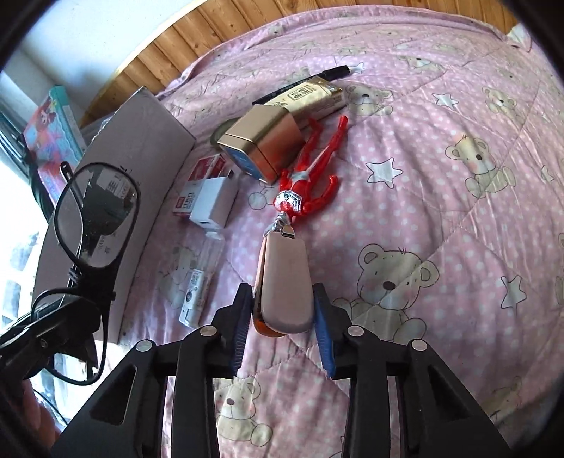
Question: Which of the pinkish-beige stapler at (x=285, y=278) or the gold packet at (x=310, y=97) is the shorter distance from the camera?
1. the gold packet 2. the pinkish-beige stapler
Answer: 2. the pinkish-beige stapler

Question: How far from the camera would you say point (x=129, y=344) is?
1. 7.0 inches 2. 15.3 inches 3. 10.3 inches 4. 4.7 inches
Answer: 1. 7.0 inches

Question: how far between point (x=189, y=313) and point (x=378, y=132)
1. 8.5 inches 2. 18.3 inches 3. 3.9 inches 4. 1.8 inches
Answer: 1. 8.5 inches

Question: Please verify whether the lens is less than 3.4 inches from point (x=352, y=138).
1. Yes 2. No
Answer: 2. No

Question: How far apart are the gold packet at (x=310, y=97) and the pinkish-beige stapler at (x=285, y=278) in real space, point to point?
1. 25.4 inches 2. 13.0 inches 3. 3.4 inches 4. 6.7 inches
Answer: 4. 6.7 inches

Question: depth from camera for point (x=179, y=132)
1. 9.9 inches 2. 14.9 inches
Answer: 1. 9.9 inches

